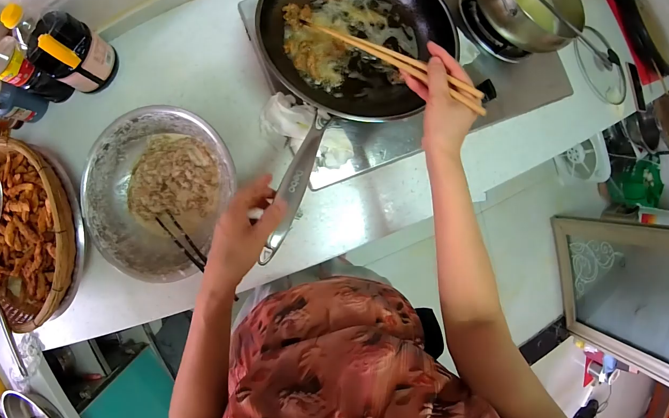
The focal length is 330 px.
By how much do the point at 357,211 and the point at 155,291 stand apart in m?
0.41

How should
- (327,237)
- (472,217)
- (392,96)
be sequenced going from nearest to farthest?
(472,217), (392,96), (327,237)

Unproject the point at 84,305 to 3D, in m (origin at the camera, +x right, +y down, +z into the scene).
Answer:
(-0.518, 0.208, 0.522)

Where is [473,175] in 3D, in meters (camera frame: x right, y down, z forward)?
(0.271, -0.063, 0.599)

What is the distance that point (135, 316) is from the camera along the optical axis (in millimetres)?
538

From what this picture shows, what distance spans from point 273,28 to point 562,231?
161.1 cm

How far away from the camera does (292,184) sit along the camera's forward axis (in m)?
0.39

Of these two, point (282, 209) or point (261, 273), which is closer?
point (282, 209)

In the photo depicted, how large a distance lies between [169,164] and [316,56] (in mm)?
301

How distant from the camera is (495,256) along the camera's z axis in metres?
1.42

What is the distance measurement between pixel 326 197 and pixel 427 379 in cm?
36.5

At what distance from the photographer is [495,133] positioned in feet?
1.96

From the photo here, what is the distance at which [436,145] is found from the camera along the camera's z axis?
34.8 cm

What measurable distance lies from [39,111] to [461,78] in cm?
75.6

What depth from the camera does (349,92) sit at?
0.50 meters

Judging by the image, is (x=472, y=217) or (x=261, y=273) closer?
(x=472, y=217)

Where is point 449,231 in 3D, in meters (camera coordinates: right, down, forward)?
(0.132, 0.026, 0.362)

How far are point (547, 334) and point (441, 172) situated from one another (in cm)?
173.9

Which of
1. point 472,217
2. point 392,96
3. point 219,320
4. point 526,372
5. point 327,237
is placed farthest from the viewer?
point 327,237

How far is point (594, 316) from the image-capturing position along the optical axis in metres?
1.24

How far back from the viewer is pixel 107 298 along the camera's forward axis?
53.0 centimetres

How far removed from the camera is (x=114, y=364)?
0.90m
